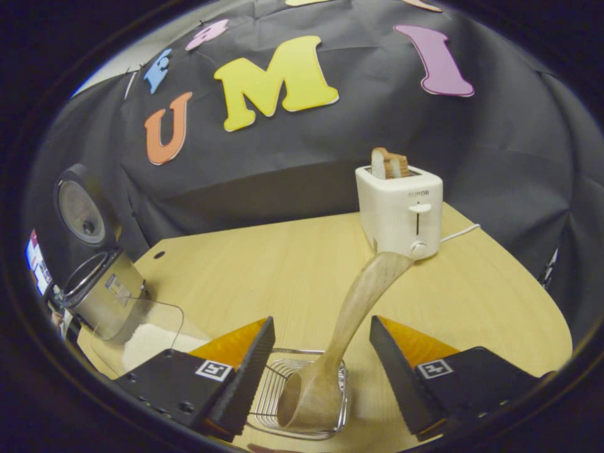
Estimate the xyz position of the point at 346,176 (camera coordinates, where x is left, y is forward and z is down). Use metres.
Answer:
(-0.117, 0.528, -0.153)

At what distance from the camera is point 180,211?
741 mm

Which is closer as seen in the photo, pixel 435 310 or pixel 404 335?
pixel 404 335

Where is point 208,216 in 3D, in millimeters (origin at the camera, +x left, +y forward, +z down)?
(347, 715, -51)

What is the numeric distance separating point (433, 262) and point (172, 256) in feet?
2.43

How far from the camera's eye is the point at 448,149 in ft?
1.35

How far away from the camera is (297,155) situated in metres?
0.53

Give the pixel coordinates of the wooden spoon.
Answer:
(346,327)

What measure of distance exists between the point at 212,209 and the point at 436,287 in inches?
27.85

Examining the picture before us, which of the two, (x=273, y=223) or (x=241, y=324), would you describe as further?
(x=273, y=223)

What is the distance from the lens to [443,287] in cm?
25.4

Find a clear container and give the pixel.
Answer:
(148,330)

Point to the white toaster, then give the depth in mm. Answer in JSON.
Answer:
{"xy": [401, 211], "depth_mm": 288}

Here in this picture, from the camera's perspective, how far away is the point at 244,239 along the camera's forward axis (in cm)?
59.1

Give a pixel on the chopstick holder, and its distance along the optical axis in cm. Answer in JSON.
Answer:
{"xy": [272, 394], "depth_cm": 15.4}

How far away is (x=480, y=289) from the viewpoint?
0.22 meters

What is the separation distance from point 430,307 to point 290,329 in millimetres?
203

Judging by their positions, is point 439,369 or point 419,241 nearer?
point 439,369

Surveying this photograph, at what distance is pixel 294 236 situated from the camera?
53.3cm

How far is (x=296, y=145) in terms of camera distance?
1.697 feet

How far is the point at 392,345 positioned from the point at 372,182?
0.964 ft

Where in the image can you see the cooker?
(100, 296)
